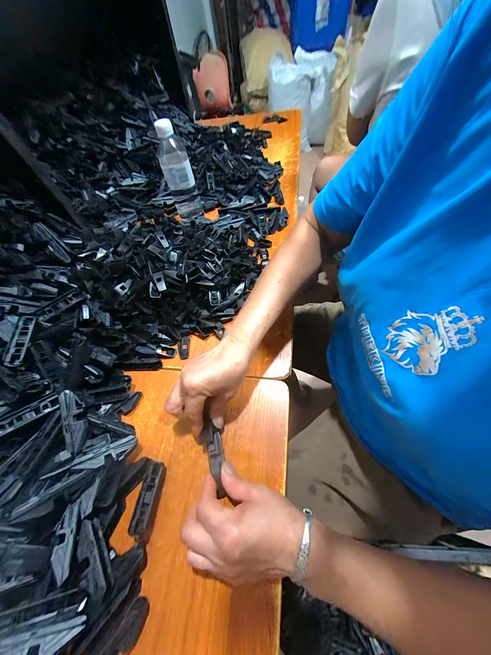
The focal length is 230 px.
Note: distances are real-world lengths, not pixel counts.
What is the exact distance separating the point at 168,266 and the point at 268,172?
510mm

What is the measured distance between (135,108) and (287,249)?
0.885 metres

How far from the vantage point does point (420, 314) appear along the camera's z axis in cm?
20.5

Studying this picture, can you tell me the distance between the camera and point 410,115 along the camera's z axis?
0.186 metres

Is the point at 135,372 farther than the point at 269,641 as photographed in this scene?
Yes

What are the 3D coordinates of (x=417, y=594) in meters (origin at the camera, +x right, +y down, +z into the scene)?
(0.142, 0.220, 0.185)

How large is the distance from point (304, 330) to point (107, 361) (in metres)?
0.407

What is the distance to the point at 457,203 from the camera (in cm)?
16.7

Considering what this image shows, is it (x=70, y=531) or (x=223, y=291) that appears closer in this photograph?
(x=70, y=531)

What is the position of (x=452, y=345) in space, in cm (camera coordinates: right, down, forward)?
(16.6, 1.5, 18.1)

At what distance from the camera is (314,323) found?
1.761 feet

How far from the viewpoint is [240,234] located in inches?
21.15

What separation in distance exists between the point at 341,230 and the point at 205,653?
47.7 centimetres

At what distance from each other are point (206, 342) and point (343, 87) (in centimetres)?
256.2

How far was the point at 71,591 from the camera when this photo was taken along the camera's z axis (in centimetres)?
22.7

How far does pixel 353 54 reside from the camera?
5.700 feet

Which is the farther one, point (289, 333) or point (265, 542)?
point (289, 333)

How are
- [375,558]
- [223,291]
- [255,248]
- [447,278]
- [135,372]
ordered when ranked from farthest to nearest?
[255,248]
[223,291]
[135,372]
[375,558]
[447,278]

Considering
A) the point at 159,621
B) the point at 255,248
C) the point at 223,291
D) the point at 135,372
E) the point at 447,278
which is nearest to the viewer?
the point at 447,278

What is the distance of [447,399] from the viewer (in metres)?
0.186

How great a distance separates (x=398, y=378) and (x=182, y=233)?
49.1cm

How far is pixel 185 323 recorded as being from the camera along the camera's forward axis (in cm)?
40.5

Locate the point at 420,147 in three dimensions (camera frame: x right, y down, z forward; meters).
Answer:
(0.141, -0.145, 0.182)
